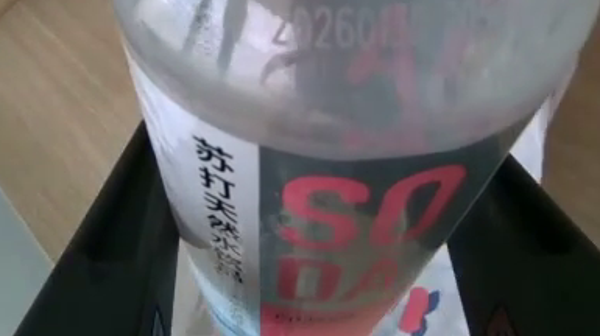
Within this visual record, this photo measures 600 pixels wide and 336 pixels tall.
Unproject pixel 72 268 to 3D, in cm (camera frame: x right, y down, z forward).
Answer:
(-3.4, 1.5, 7.5)

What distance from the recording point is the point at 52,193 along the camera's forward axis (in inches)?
16.58

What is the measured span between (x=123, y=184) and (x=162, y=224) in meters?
0.010

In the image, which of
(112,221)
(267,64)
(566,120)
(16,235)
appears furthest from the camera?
(16,235)

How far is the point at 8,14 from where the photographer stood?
0.530m

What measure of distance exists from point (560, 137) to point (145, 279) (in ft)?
1.179

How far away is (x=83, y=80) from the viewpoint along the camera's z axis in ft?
1.534

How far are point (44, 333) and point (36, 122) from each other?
450 millimetres

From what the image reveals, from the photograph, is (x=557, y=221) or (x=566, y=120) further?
(x=566, y=120)

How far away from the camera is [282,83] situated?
0.056 meters

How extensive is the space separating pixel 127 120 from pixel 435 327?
0.302 metres

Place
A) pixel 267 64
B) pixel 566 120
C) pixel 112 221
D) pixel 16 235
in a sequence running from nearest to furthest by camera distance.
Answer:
1. pixel 267 64
2. pixel 112 221
3. pixel 566 120
4. pixel 16 235

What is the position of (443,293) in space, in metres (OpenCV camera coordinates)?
(0.076, 0.067, 0.286)

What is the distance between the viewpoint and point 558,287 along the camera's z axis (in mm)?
79

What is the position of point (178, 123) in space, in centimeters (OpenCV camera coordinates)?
(-1.6, -0.6, 6.4)

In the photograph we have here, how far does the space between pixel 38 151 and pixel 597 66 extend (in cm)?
46.1

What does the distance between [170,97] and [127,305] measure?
0.102 ft

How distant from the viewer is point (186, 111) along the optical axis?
0.061 metres

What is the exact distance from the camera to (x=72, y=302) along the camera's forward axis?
0.070m

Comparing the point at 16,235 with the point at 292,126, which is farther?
the point at 16,235

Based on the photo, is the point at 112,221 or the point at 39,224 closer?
the point at 112,221

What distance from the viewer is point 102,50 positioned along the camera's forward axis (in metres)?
0.479

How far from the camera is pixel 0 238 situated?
1289 mm
